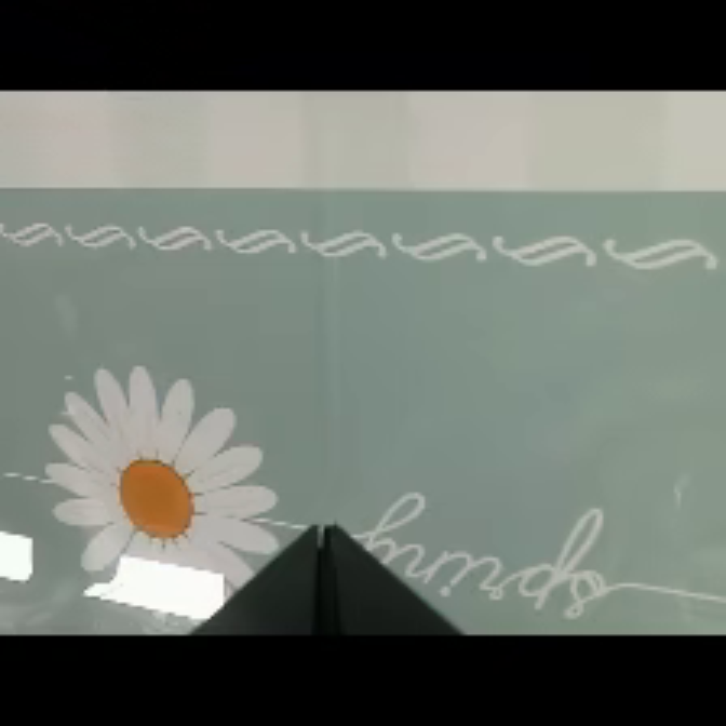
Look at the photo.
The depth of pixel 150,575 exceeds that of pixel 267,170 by 7.8 cm.
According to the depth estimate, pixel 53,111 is 31.1 cm from the camera.
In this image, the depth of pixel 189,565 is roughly 35.3 cm.
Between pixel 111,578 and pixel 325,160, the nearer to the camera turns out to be pixel 325,160.
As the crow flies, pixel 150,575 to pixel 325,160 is 21.3 cm.
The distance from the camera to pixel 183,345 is 32.1 cm.
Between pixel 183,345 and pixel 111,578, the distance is 13.3 cm.
